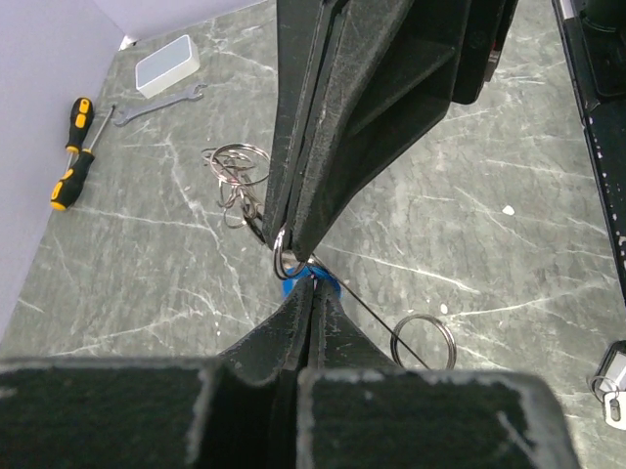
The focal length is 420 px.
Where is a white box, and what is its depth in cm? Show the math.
Location: (172, 63)
Endpoints: (136, 85), (196, 48)
Size in pixels = √((196 - 136)² + (85 - 48)²) = 70 px
True size ≈ 11.1 cm
Depth = focal length · true size / size in pixels = 420 · 11.1 / 70 = 66.6 cm
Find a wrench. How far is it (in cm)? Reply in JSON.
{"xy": [190, 95], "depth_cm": 62.6}
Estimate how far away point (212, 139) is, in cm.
56.8
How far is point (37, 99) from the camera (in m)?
0.636
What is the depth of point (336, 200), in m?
0.126
